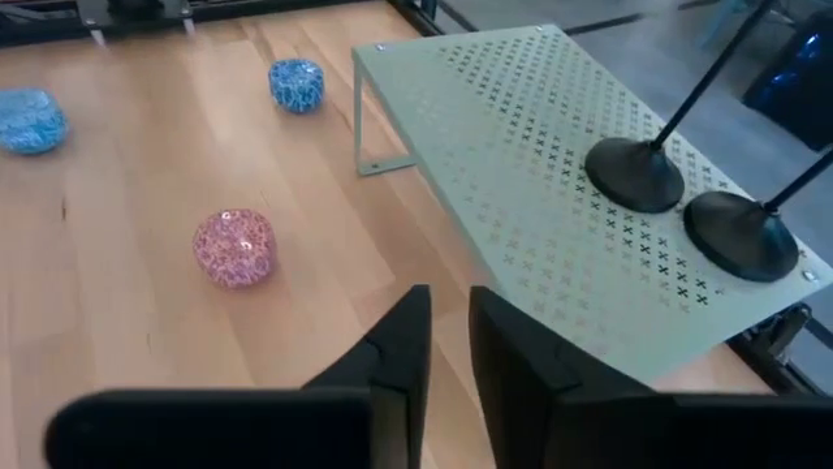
Suppose the image is mirrored so that its top and bottom trade places. Is the patterned ball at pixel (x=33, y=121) then on the right or left side?
[A] left
[B] right
[A]
Which half of the picture (right or left) would you mask so that the patterned ball stays visible?
[A] right
[B] left
[A]
